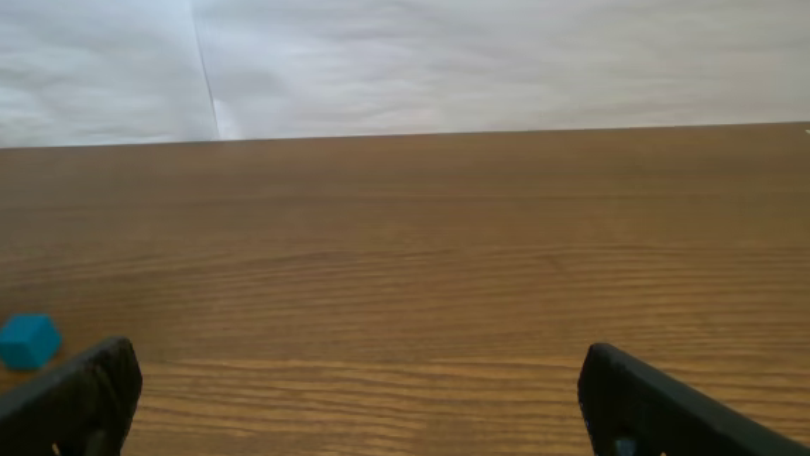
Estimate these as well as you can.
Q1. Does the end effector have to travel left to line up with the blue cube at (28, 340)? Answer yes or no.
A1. Yes

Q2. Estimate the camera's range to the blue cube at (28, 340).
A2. The blue cube at (28, 340) is at a depth of 31.1 centimeters.

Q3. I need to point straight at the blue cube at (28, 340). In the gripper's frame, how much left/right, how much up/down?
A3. To line the gripper up with the blue cube at (28, 340) in its own frame, it should move 22.5 centimeters to the left and 14.2 centimeters down.

